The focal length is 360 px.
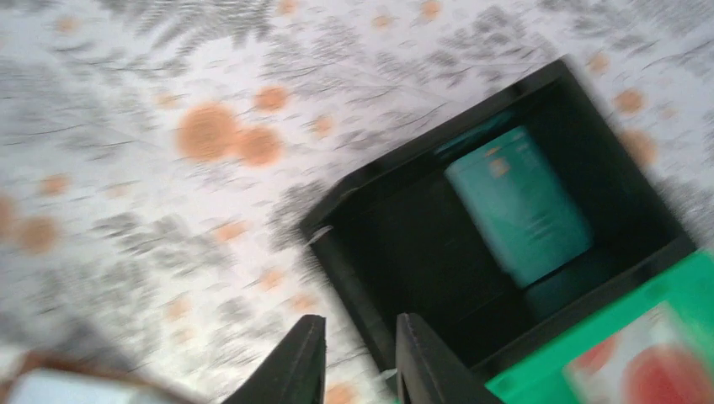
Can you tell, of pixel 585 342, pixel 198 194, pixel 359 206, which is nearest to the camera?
pixel 585 342

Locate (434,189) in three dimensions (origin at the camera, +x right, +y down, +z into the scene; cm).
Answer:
(5.5, -1.1, 26.3)

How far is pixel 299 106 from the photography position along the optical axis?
27.7 centimetres

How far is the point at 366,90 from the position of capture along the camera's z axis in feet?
0.912

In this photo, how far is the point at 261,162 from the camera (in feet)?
0.884

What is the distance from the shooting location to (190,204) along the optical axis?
265 mm

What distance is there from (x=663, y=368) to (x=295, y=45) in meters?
0.324

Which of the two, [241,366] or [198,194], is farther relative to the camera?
[198,194]

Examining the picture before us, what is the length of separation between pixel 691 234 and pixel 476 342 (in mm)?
120

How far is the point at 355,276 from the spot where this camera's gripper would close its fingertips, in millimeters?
116

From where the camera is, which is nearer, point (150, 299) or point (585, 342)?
point (585, 342)

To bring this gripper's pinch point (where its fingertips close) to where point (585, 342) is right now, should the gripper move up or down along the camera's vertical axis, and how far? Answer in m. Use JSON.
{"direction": "down", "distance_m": 0.031}

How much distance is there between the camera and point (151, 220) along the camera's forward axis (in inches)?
10.36

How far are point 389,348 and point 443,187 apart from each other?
0.120 metres

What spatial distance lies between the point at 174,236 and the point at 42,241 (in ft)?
0.321

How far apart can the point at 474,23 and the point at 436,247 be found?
182 millimetres

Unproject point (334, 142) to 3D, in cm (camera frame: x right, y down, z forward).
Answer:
(-1.8, -4.7, 27.1)

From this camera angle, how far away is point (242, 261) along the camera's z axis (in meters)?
0.257

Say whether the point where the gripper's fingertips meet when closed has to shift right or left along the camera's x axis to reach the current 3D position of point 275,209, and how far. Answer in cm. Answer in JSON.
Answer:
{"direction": "left", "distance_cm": 6.2}

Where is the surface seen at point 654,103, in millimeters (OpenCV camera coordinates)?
(226, -77, 273)

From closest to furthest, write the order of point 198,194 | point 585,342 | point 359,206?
point 585,342
point 359,206
point 198,194

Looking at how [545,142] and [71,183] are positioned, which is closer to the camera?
[545,142]

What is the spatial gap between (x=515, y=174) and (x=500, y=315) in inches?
3.75

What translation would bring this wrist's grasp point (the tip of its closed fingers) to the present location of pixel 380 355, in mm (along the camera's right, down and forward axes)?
(11, 53, 113)

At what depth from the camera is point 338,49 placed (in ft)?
0.933

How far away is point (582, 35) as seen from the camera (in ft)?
0.931

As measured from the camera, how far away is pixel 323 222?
21.2 cm
